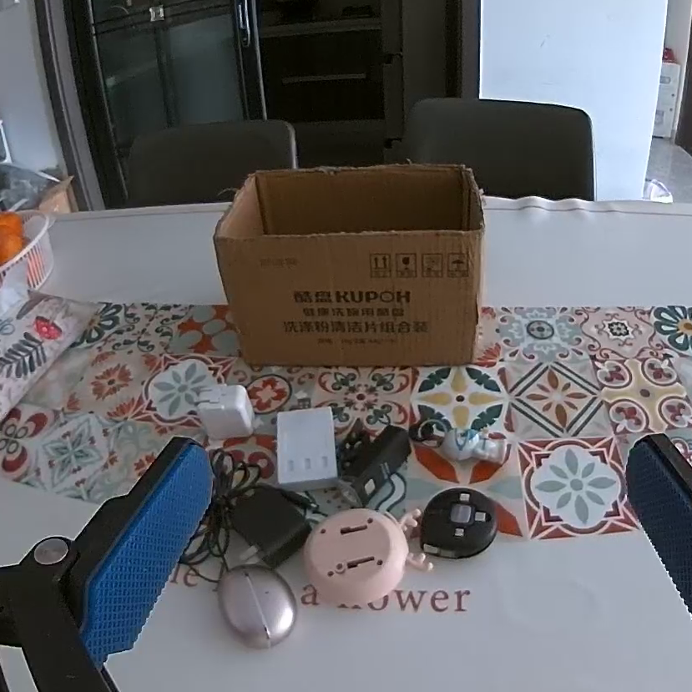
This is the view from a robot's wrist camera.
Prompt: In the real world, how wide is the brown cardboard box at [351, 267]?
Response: 22.5 cm.

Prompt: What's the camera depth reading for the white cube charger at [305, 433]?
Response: 41.5 cm.

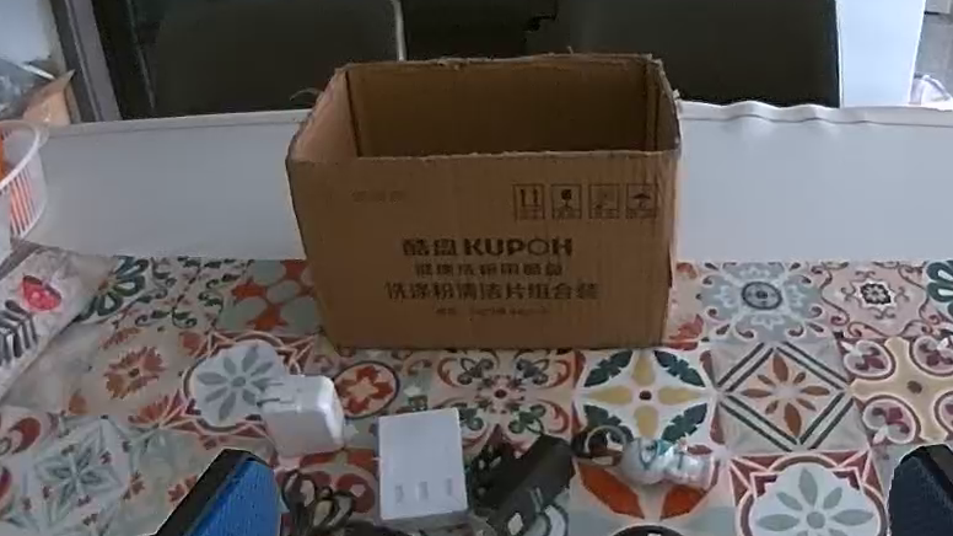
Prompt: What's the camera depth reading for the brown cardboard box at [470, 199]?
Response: 42.9 cm.

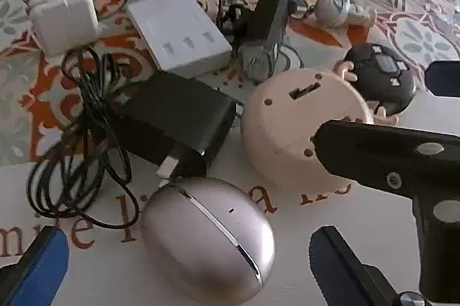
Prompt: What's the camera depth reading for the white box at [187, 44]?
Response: 22.1 cm.

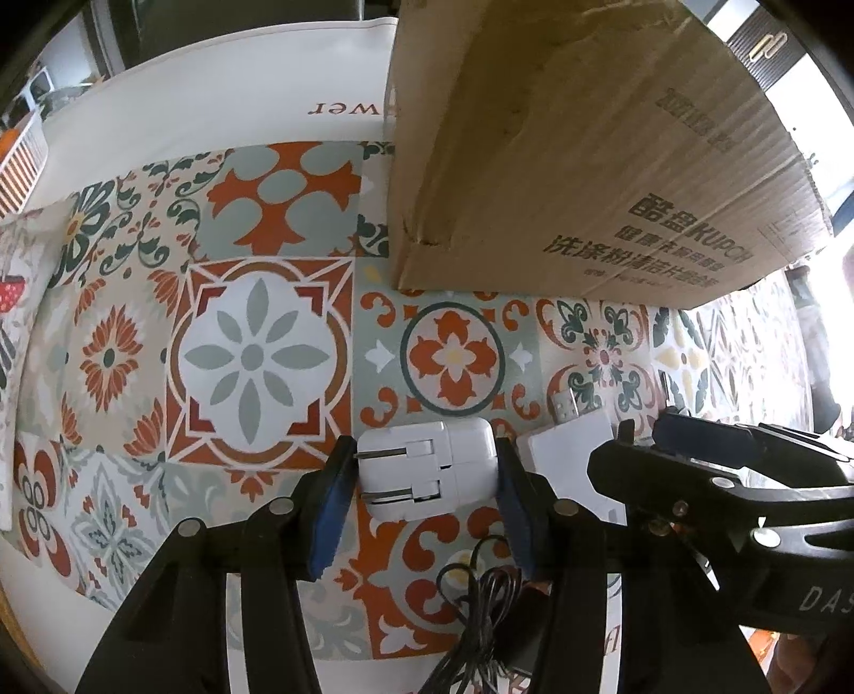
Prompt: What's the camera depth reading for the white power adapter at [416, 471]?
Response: 9.6 cm.

